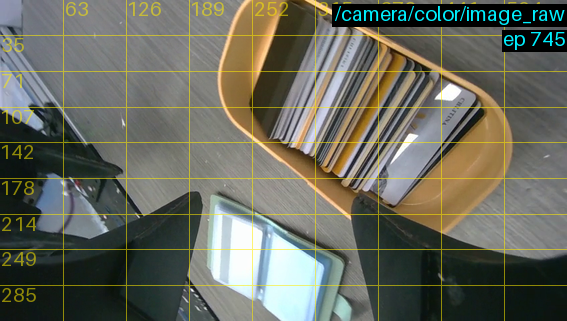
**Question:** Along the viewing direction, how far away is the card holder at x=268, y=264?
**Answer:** Roughly 28.9 cm

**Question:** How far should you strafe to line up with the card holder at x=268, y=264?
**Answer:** 0.9 cm left

